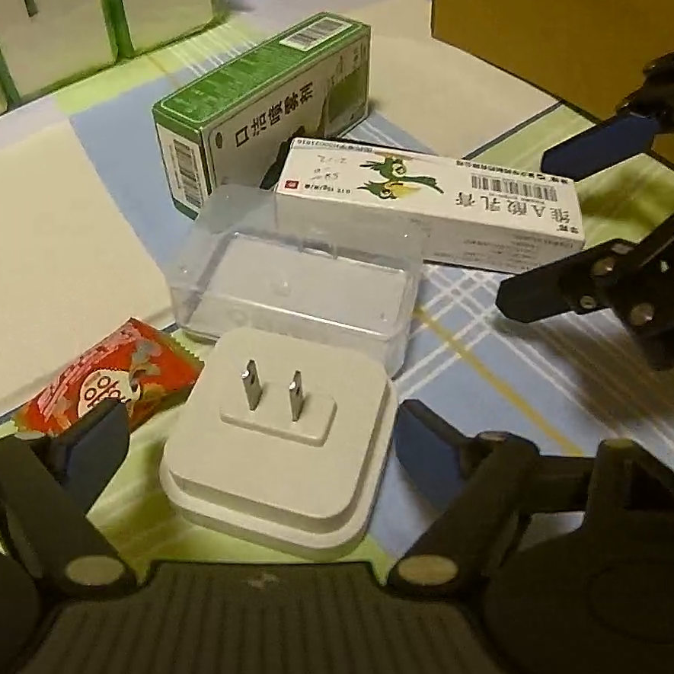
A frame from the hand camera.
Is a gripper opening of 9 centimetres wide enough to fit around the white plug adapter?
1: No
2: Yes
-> 2
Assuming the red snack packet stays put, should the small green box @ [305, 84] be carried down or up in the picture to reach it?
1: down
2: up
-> 1
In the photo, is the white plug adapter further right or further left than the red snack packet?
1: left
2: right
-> 2
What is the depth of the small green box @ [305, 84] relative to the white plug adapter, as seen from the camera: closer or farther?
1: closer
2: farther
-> 2
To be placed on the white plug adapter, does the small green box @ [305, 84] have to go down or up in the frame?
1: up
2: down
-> 2
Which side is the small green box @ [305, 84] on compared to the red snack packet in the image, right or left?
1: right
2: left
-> 1
